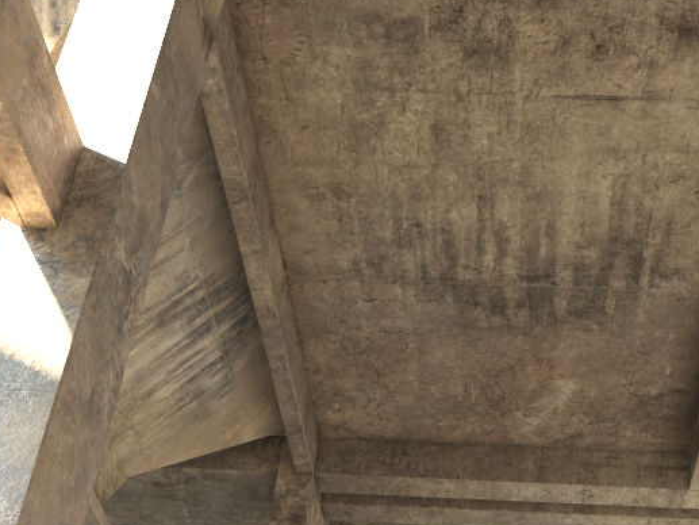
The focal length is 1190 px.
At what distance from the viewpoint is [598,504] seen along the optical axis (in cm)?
1410

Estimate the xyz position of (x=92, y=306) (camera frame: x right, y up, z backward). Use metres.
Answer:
(-1.37, -0.25, -6.64)

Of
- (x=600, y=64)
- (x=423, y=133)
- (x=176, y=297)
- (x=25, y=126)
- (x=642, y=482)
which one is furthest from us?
(x=642, y=482)

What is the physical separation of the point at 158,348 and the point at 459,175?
11.5 feet

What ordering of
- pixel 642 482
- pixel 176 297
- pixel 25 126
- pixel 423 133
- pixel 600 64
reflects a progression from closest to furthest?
1. pixel 25 126
2. pixel 600 64
3. pixel 423 133
4. pixel 176 297
5. pixel 642 482

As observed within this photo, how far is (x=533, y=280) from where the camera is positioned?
12.1 meters

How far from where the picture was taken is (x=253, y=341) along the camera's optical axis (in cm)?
1327

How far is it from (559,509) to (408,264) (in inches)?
166

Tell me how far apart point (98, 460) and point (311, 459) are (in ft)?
25.1

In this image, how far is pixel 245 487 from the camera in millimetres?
14740

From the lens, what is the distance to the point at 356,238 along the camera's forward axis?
12045mm

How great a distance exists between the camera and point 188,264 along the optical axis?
1193 centimetres

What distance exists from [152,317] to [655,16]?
5.45m

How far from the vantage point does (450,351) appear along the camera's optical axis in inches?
517

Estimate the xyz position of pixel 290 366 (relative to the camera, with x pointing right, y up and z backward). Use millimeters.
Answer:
(-638, -1098, -12851)

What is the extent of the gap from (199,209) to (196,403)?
250 centimetres

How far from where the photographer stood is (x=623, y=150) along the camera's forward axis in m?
10.8

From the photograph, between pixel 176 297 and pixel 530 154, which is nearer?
pixel 530 154

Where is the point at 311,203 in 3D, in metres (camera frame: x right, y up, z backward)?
(-0.35, 0.54, -11.77)

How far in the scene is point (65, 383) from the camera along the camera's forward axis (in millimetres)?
6244

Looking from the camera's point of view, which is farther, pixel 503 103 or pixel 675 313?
pixel 675 313

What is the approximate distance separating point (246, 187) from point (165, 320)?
1896mm

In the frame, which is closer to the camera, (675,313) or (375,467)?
(675,313)
